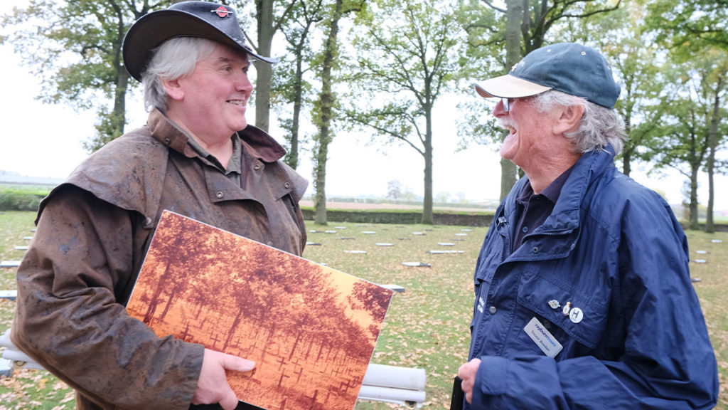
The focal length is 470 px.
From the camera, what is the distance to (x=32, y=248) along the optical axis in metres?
1.41

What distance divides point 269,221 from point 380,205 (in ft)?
130

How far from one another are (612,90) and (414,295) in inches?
247

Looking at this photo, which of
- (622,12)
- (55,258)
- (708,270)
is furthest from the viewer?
(622,12)

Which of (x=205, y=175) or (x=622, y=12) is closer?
(x=205, y=175)

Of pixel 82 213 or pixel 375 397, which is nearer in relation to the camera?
pixel 82 213

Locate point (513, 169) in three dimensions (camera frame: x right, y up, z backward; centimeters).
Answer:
(425, 100, -1322)

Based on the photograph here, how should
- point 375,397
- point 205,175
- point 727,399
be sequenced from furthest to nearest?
point 727,399 > point 375,397 > point 205,175

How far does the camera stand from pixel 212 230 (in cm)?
150

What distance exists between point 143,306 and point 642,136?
3202cm

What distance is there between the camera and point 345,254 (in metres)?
11.5

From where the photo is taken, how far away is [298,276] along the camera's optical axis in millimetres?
1525

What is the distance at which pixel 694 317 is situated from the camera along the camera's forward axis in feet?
4.80

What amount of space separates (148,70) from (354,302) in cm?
129

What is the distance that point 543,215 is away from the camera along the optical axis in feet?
6.66

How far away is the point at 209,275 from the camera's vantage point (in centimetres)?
148

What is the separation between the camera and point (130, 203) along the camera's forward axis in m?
1.52

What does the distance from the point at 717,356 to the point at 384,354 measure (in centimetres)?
406

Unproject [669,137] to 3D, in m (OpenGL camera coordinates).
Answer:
(20.12, 4.43, -30.67)

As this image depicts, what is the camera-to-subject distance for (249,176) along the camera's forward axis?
6.79ft

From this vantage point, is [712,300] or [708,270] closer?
[712,300]

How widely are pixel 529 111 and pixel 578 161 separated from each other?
0.31 meters

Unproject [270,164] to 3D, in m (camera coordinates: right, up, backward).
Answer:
(-0.44, 0.19, -2.20)
